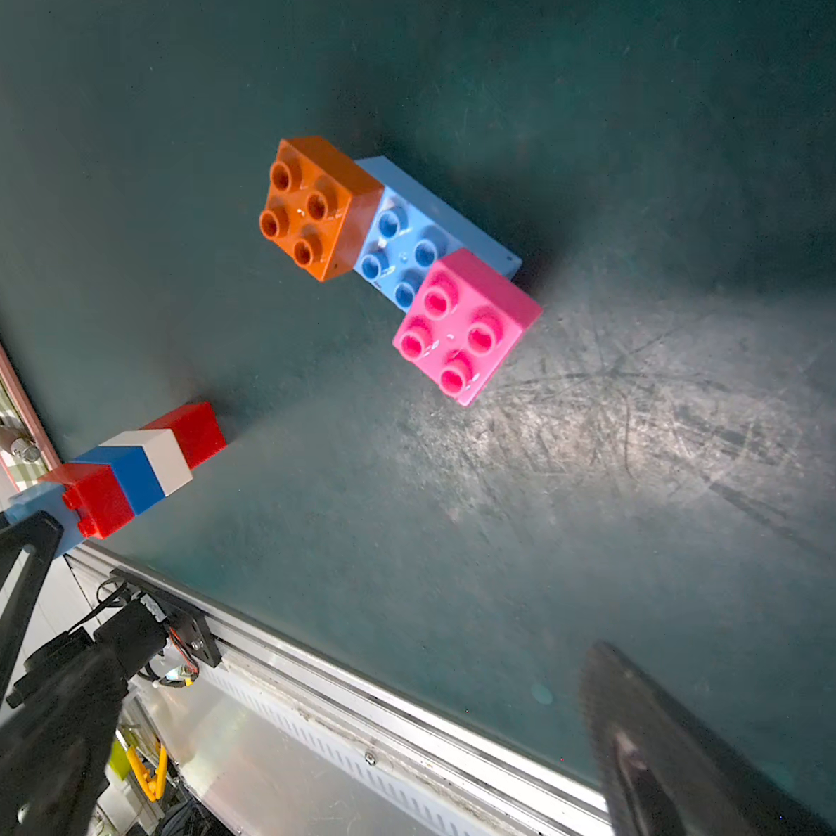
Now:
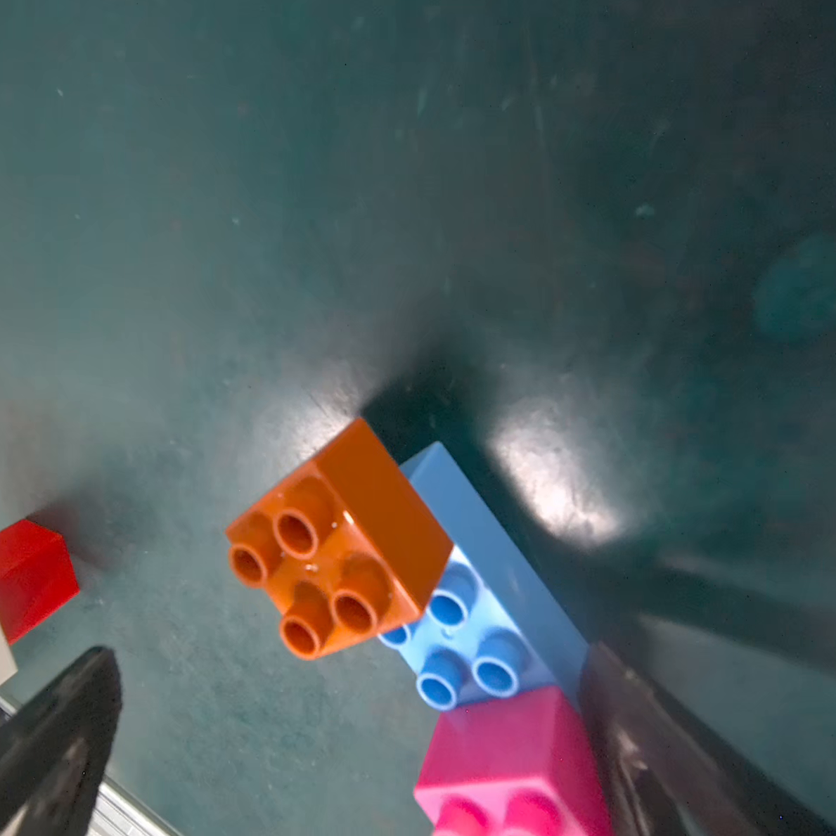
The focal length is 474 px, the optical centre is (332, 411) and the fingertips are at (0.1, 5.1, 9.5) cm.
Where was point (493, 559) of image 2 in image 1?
[419, 198]
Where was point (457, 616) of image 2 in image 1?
[398, 228]
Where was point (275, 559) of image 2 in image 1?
[284, 218]
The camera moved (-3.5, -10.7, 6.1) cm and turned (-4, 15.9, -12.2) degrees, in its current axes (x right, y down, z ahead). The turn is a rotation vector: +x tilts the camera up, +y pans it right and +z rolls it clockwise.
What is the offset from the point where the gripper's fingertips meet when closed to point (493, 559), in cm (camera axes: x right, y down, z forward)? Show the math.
In image 1: (419, 198)
Lens distortion: small, but non-square pixels can throw off triangulation
Depth ~ 10.3 cm
Right of the camera ~ 3.5 cm
Down from the camera ~ 3.0 cm
From the fingertips = (right, down, depth) - fingertips = (3.5, 3.0, 10.3) - (0.1, 5.1, 9.5) = (3.4, -2.1, 0.8) cm
Between the fingers? no
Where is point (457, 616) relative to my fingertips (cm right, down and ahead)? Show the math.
In image 1: (398, 228)
Lens distortion: small, but non-square pixels can throw off triangulation
Depth ~ 9.9 cm
Right of the camera ~ 2.6 cm
Down from the camera ~ 4.0 cm
From the fingertips = (right, down, depth) - fingertips = (2.6, 4.0, 9.9) - (0.1, 5.1, 9.5) = (2.5, -1.1, 0.4) cm
Between the fingers? maybe
